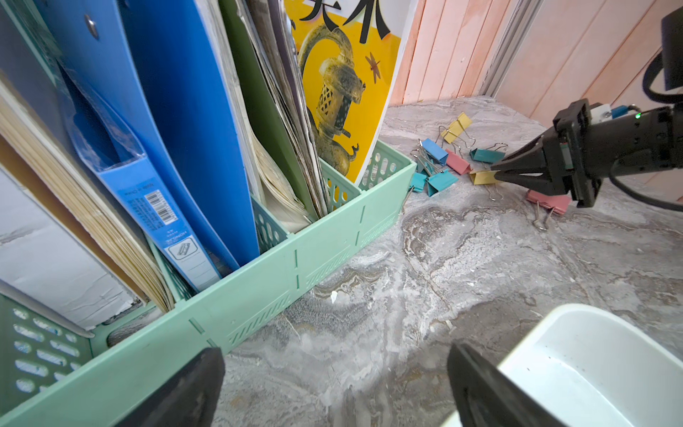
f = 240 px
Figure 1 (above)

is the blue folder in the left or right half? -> left
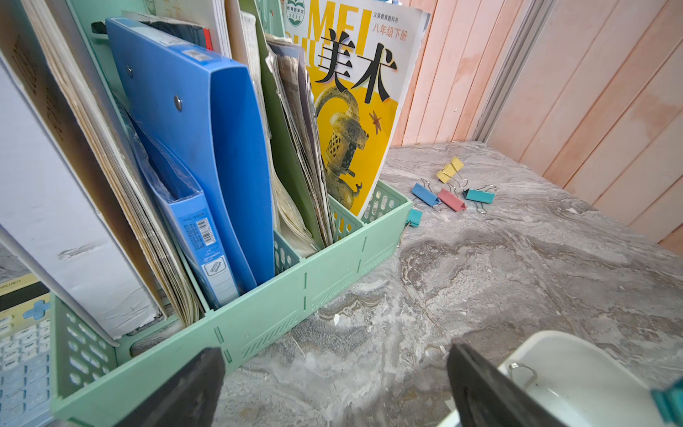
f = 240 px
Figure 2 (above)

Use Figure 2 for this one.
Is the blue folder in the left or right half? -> left
